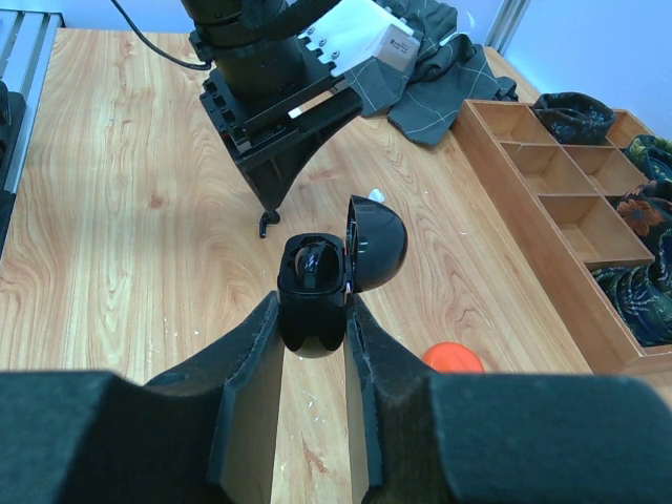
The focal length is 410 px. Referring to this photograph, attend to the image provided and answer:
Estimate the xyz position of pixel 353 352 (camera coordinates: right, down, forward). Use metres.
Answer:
(0.005, 0.023, 0.093)

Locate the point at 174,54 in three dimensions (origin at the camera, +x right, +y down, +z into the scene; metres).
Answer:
(-0.214, -0.265, 0.549)

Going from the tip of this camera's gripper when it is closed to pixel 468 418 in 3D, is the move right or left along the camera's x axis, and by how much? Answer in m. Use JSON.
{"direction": "right", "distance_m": 0.017}

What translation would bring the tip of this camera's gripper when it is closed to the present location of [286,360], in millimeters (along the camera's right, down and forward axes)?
(-28, 63, 154)

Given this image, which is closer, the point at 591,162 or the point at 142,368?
the point at 142,368

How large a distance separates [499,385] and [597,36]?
0.76 meters

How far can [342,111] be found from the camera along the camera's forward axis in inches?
11.26

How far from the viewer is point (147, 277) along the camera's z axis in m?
0.33

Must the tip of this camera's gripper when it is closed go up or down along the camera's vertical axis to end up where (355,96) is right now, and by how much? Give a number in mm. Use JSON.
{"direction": "up", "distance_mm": 128}

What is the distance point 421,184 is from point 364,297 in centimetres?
17.6

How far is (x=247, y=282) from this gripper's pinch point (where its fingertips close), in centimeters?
20.3

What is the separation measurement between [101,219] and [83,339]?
0.381 ft

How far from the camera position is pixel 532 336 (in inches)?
14.04

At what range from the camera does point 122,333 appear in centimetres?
29.5

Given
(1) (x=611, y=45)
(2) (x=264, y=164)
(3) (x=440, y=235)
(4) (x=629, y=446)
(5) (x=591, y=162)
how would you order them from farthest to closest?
(1) (x=611, y=45) > (5) (x=591, y=162) > (3) (x=440, y=235) > (2) (x=264, y=164) > (4) (x=629, y=446)

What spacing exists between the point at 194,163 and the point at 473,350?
0.32 metres

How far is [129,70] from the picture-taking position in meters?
0.51

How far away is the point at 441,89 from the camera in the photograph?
0.56m

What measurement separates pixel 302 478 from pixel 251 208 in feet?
0.78

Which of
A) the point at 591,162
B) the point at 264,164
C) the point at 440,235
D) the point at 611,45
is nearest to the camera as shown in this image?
the point at 264,164

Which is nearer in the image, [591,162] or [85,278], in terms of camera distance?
[85,278]

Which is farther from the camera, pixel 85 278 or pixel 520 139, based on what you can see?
pixel 520 139

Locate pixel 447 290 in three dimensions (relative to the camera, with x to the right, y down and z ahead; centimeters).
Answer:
(10.5, 3.8, 37.3)

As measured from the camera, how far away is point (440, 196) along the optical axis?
454mm

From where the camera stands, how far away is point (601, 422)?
0.03 m

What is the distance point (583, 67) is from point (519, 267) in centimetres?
42.3

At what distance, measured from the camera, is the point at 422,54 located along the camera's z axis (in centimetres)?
54.7
